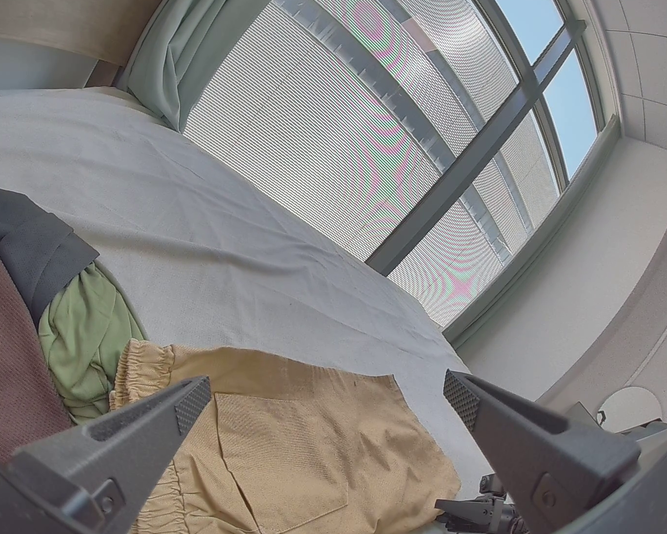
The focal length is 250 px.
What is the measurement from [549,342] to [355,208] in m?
1.72

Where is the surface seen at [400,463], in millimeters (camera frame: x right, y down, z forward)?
(96, 276, 298)

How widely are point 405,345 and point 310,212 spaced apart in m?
0.81

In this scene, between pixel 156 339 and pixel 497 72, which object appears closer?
pixel 156 339

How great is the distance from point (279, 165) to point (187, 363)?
1.07 meters

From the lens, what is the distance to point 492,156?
4.195 feet

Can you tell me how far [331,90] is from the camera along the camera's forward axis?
951 millimetres

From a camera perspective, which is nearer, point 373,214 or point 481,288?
point 373,214

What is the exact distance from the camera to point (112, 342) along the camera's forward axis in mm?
155

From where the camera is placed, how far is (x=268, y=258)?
558 mm

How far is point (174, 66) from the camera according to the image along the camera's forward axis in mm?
625

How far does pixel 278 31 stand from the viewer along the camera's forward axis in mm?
741

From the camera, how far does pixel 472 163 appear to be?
1.30 meters

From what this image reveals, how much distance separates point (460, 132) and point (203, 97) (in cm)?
136.9

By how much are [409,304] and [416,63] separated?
1250 mm

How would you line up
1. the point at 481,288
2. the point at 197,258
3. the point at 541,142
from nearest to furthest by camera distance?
the point at 197,258
the point at 541,142
the point at 481,288

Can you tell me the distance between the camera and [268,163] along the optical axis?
105.9 centimetres

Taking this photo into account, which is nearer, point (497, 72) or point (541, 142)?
point (497, 72)

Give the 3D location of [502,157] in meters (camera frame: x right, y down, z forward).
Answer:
(1.080, -0.673, 1.342)

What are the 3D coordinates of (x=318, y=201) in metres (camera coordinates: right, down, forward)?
(-0.075, -0.329, 1.250)

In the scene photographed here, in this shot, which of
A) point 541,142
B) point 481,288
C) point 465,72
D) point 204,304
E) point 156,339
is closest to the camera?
point 156,339

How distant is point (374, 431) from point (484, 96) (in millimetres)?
1745

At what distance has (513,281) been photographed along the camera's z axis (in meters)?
1.78
